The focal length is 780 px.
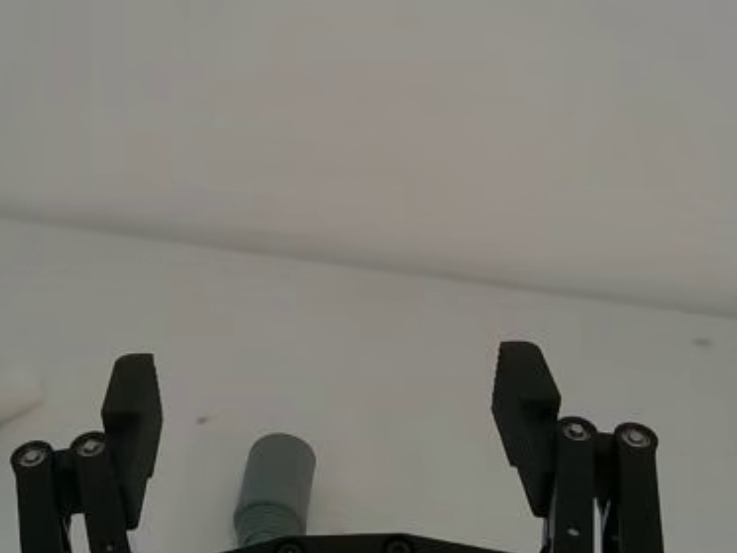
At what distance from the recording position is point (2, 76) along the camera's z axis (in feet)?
1.51

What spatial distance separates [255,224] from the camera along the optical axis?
0.49 m

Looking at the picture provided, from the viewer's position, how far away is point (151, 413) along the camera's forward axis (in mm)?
157

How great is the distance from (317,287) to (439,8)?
0.17 m

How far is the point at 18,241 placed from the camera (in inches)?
18.08

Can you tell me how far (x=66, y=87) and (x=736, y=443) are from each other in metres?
0.41

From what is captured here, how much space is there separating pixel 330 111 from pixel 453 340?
0.15 metres

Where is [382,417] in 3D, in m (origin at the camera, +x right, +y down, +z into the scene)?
(0.006, 0.066, 0.363)

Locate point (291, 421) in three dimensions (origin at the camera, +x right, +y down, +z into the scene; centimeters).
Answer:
(-3.6, 6.7, 35.5)

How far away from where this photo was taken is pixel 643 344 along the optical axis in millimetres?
433

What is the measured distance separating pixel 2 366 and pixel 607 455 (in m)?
0.30

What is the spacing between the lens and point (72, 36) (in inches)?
17.36

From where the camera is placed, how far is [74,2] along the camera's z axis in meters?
0.43

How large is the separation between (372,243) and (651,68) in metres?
0.18

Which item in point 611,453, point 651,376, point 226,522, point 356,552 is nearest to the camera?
point 356,552

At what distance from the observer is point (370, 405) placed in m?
0.37

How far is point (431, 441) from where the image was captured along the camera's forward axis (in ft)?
1.16

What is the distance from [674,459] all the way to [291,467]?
18.3cm

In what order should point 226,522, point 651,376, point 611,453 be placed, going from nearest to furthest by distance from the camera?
point 611,453 < point 226,522 < point 651,376

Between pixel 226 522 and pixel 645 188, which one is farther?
pixel 645 188

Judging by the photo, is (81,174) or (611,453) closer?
(611,453)

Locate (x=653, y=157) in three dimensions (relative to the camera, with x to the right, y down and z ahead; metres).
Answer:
(0.151, -0.064, 0.428)
